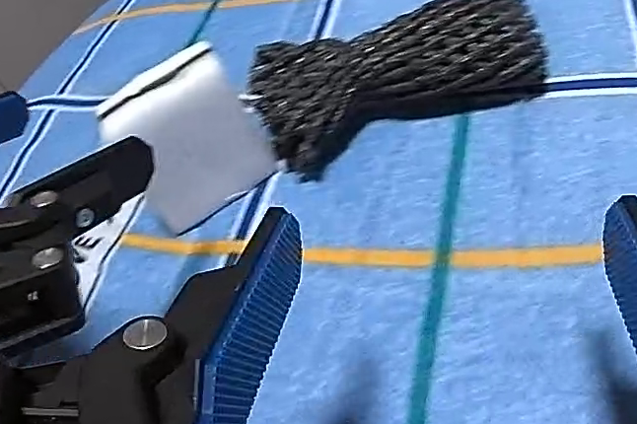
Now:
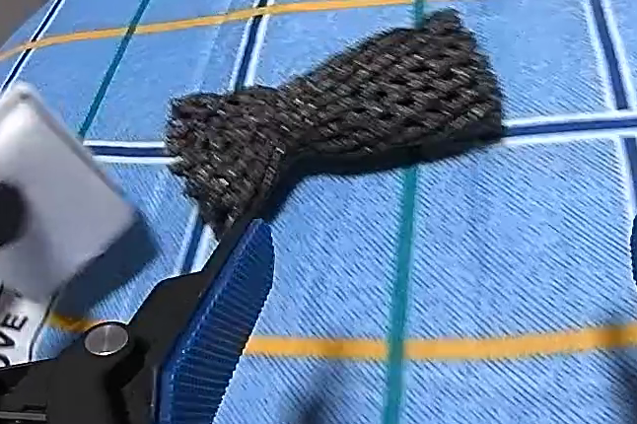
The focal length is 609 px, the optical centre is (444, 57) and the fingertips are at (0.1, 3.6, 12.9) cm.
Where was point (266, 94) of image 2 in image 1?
[341, 45]
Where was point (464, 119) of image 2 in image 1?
[513, 69]
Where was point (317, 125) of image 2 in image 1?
[384, 69]
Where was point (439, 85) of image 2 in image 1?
[492, 38]
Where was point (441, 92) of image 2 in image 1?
[494, 43]
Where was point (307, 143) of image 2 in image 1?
[374, 86]
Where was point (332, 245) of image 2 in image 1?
[391, 173]
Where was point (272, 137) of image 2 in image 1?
[345, 78]
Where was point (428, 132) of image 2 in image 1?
[481, 79]
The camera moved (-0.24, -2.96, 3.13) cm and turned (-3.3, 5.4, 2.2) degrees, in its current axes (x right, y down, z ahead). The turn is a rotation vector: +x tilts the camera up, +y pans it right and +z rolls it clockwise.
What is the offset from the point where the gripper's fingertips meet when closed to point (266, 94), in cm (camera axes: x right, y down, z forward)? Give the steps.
In image 1: (341, 45)
Lens distortion: small
Corrected for the turn = (341, 45) rotated by (3.3, -5.4, -2.2) degrees = (279, 14)
Disparity in y = 14 - 94 = -80 px
Pixels from centre = 14 - 57 = -43 px
Depth = (focal length × move down - pixels from centre × move ahead) / disparity = (609 × (-2.96) - (-43) × 3.13) / (-80) = (-1802.64 - (-134.59)) / (-80) = -1668.05 / (-80) = 20.9 cm
Right of the camera ≈ -6.3 cm
Down from the camera ≈ 1.3 cm
From the fingertips = (right, down, depth) - fingertips = (-6.3, 1.3, 20.9) - (0.1, 3.6, 12.9) = (-6.4, -2.3, 8.0) cm
Is that point where the fingertips would close? no
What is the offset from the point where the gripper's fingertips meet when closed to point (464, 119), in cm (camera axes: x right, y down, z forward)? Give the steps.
In image 1: (513, 69)
Lens distortion: small
Corrected for the turn = (513, 69) rotated by (3.3, -5.4, -2.2) degrees = (455, 32)
Disparity in y = 32 - 119 = -87 px
Pixels from centre = 32 - 57 = -25 px
Depth = (focal length × move down - pixels from centre × move ahead) / disparity = (609 × (-2.96) - (-25) × 3.13) / (-87) = (-1802.64 - (-78.25)) / (-87) = -1724.39 / (-87) = 19.8 cm
Right of the camera = (x - centre x) × depth / focal length = (464 - 444) × 19.8 / 609 = 0.7 cm
Down from the camera = (y - centre y) × depth / focal length = (119 - 57) × 19.8 / 609 = 2.0 cm
From the fingertips = (right, down, depth) - fingertips = (0.7, 2.0, 19.8) - (0.1, 3.6, 12.9) = (0.6, -1.6, 6.9) cm
Is that point where the fingertips would close? no
